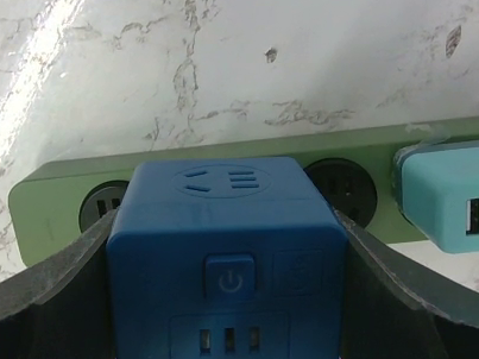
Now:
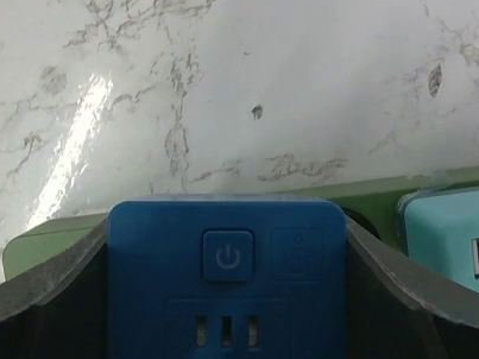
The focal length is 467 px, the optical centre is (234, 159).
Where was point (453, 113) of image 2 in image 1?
[464, 76]
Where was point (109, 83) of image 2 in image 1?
[119, 9]
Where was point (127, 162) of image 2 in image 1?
[134, 93]
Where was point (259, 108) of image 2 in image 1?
[273, 52]
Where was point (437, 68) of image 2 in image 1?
[458, 28]
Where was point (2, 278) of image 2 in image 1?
[3, 197]
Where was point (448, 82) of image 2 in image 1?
[465, 44]
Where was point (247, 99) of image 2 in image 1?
[262, 41]
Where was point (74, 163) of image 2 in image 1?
[78, 90]
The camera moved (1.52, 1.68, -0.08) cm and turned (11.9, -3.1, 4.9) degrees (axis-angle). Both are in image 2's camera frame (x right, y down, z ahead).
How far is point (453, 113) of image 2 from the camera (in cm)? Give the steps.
Match in image 1: (464, 76)
Lens distortion: small
With the camera's turn undone = (464, 76) rotated by (-11.9, 3.1, -4.9) degrees = (487, 152)
Disparity in y = 152 − 113 = 39 px
Pixels from centre = 152 − 159 = -7 px
Depth = (focal length × move down − pixels from centre × move ahead) ÷ disparity = (467 × 1.68 − (-7) × (-0.08)) ÷ 39 = (784.56 − 0.56) ÷ 39 = 784 ÷ 39 = 20.1 cm
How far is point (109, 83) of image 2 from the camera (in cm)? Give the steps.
Match in image 1: (119, 9)
Lens distortion: small
With the camera's turn undone = (119, 9) rotated by (-11.9, 3.1, -4.9) degrees = (142, 120)
Disparity in y = 120 − 83 = 37 px
Pixels from centre = 120 − 159 = -39 px
Depth = (focal length × move down − pixels from centre × move ahead) ÷ disparity = (467 × 1.68 − (-39) × (-0.08)) ÷ 37 = (784.56 − 3.12) ÷ 37 = 781.44 ÷ 37 = 21.1 cm
